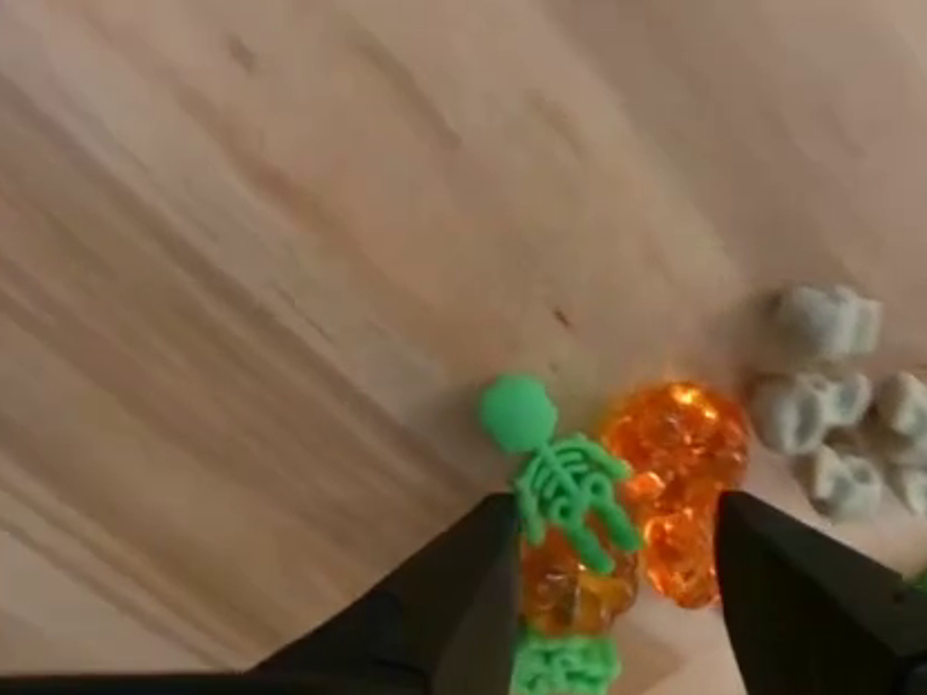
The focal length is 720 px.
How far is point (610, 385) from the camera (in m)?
0.118
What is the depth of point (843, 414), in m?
0.117
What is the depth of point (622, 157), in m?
0.102
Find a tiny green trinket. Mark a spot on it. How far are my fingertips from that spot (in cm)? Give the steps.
Where the fingertips would meet: pixel (629, 520), depth ≈ 10.9 cm
Tiny green trinket: pixel (572, 472), depth ≈ 11.6 cm
Ahead = object depth − fingertip depth = 11.6 − 10.9 = 0.7 cm
Right of the fingertips ≈ -0.8 cm
Down from the fingertips ≈ -0.6 cm
Total distance = √(ahead² + right² + down²) = √(0.7² + (-0.8)² + (-0.6)²) = 1.2 cm
